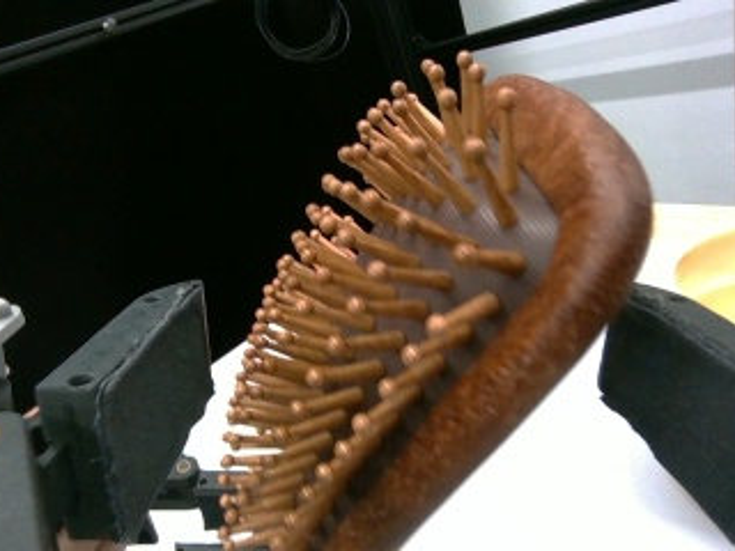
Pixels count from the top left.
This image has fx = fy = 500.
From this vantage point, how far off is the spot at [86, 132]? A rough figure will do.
108 cm
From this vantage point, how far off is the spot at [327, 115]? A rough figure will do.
145 cm
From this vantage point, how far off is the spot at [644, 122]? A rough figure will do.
133 cm
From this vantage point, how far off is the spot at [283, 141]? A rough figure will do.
139 cm
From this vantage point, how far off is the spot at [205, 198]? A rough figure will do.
128 cm
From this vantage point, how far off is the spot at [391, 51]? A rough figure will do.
140 cm
